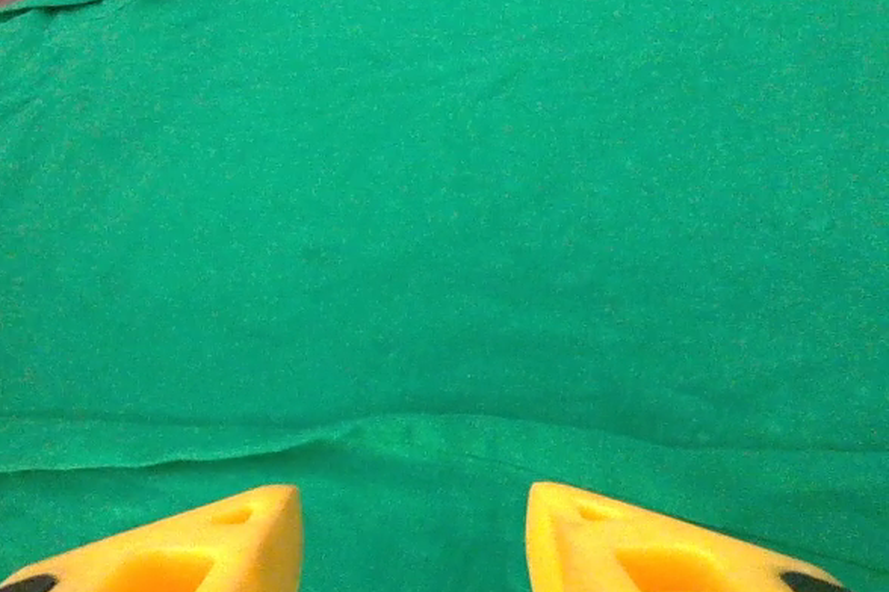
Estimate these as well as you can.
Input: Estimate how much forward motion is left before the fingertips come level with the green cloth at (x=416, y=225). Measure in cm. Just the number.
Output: 14.7
